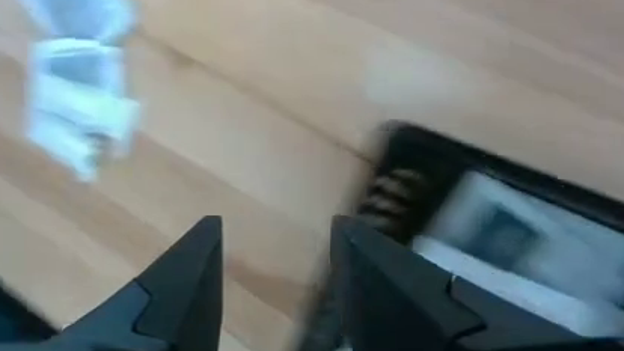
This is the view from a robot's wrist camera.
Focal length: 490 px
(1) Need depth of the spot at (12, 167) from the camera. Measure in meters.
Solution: About 0.270 metres
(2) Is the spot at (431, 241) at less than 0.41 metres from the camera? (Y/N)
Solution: Y
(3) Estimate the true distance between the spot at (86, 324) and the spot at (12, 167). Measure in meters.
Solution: About 0.259 metres
